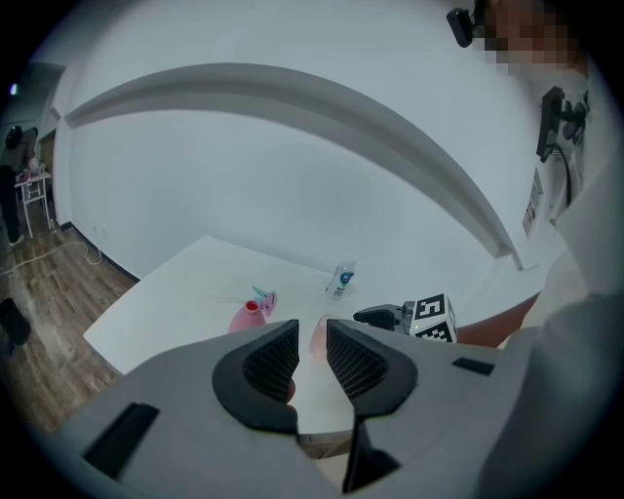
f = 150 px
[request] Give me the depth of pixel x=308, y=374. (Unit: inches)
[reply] 11.0
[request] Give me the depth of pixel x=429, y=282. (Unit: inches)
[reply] 33.5
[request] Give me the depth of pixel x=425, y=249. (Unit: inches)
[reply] 29.6
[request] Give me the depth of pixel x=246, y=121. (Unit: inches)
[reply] 19.0
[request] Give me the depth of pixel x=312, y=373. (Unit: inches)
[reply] 11.2
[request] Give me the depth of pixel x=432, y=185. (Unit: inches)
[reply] 24.1
